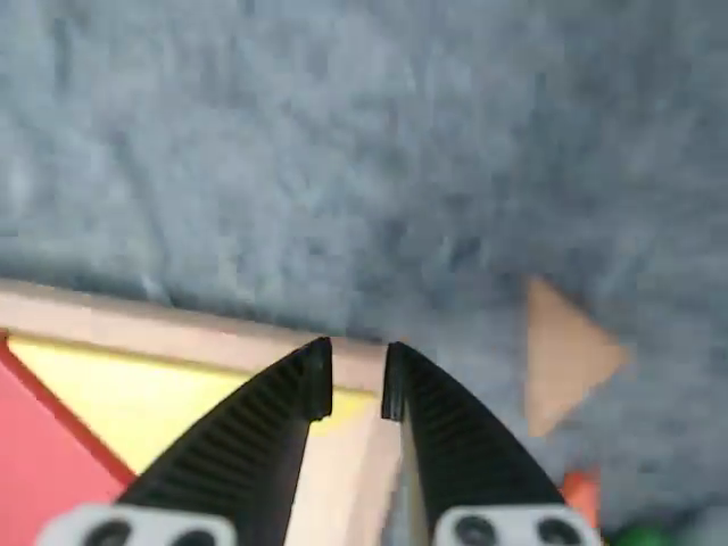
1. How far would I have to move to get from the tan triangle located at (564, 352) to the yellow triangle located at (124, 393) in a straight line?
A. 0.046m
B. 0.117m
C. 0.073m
B
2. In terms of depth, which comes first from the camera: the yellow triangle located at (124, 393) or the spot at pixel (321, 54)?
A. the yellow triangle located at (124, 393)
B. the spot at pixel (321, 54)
B
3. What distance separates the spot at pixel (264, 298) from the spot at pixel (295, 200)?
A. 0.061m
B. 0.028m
B
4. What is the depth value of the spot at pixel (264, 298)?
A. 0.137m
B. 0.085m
A
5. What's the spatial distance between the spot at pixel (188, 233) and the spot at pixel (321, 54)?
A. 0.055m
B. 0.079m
A
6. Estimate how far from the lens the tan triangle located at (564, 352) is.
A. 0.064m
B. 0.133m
B
